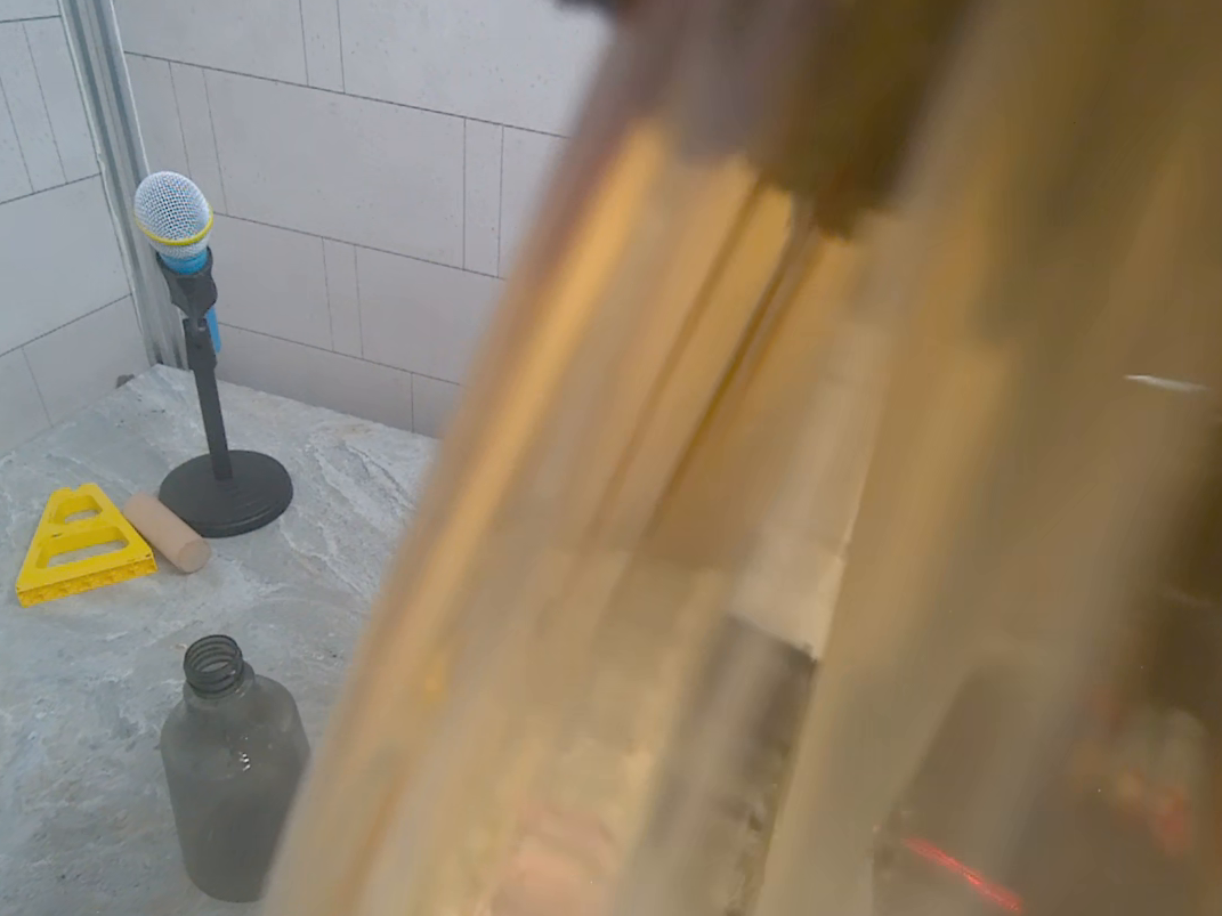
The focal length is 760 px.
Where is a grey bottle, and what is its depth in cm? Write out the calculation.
Position in the image: (236, 742)
Edge pixels: (193, 881), (256, 674)
Size in pixels = √((256 − 193)² + (881 − 674)²) = 216 px
Physical size ≈ 12.3 cm
Depth = focal length × physical size ÷ size in pixels = 760 × 12.3 ÷ 216 = 43.3 cm
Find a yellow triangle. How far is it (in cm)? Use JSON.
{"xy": [83, 523], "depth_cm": 63.5}
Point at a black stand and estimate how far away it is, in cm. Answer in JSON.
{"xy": [228, 489], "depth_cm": 69.1}
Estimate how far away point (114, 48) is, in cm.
72.1
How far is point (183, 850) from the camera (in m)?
0.432
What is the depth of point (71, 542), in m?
0.623
